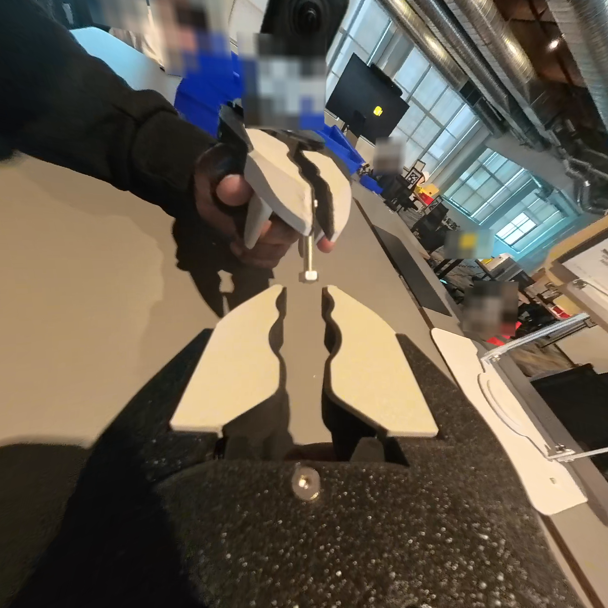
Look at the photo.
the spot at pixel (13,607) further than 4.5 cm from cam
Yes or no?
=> yes
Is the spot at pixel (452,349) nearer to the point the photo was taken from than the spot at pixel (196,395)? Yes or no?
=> no
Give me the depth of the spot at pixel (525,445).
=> It's 31.2 cm away.
